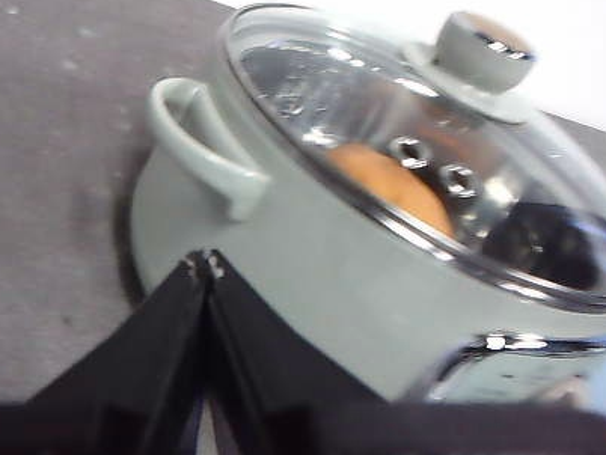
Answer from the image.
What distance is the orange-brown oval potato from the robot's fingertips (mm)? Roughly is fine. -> approx. 260 mm
